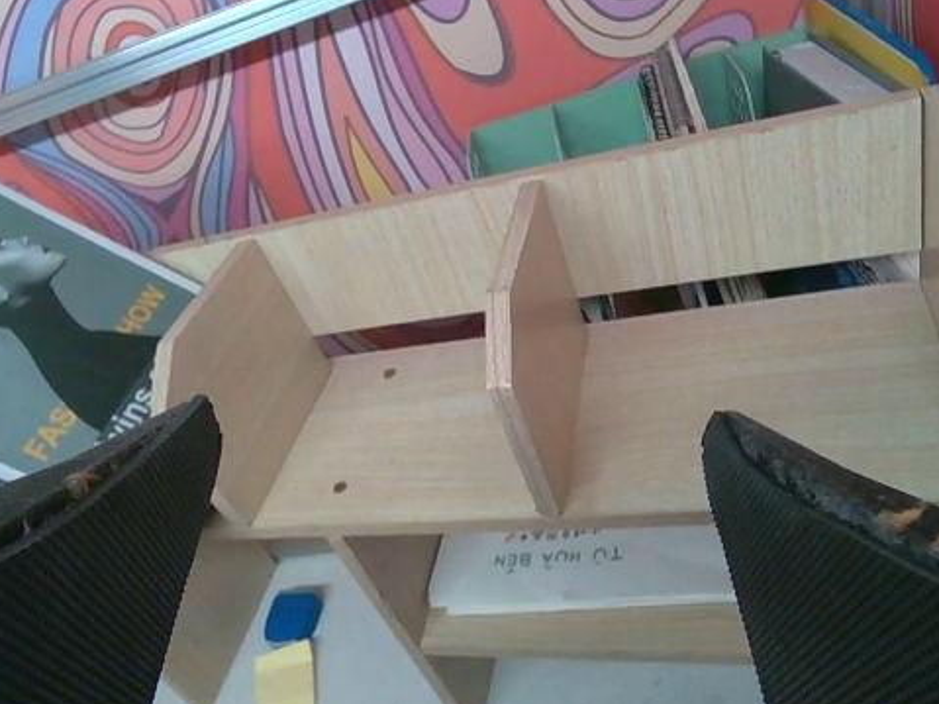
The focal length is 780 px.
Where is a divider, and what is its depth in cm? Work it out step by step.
Pixel: (534, 328)
Endpoints: (536, 181), (536, 504)
Span in the image = 504 - 181 = 323 px
Physical span ≈ 16.4 cm
Distance = focal length × physical span / span in the image = 780 × 16.4 / 323 = 39.6 cm
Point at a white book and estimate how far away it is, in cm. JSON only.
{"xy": [563, 569], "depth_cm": 48.5}
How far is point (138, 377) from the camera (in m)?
0.456
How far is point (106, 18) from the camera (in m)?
0.689
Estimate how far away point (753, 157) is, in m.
0.377
